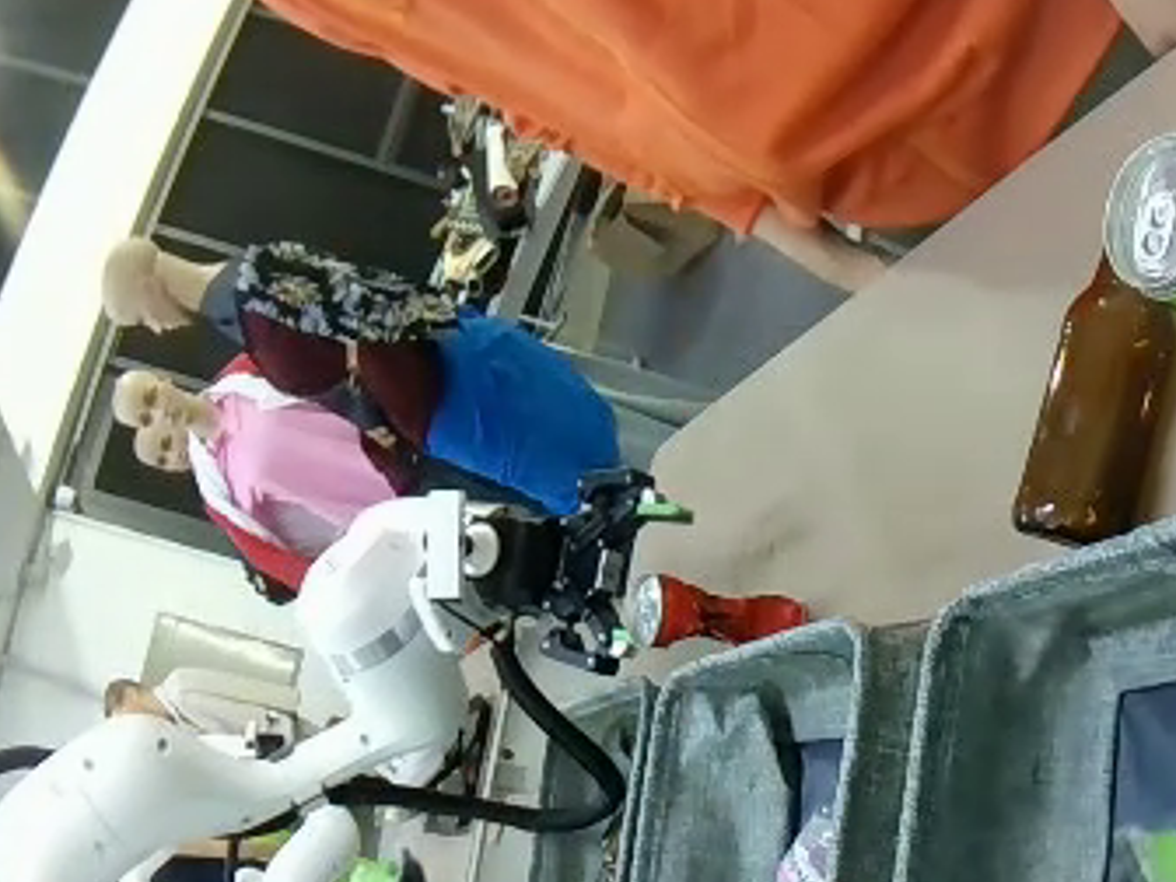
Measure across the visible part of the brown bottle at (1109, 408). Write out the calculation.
Actual size ≈ 5.4 cm
Opposite edges: (1047, 392), (1159, 422)
Apparent size = √((1159 - 1047)² + (422 - 392)²) = 116 px
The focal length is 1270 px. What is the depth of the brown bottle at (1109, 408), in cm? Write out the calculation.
Depth = focal length × actual size / apparent size = 1270 × 5.4 / 116 = 59.1 cm
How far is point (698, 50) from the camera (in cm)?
76.7
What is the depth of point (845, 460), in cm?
90.0
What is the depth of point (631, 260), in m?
4.265
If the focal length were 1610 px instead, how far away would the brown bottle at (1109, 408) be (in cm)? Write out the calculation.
Depth = focal length × actual size / apparent size = 1610 × 5.4 / 116 = 74.9 cm
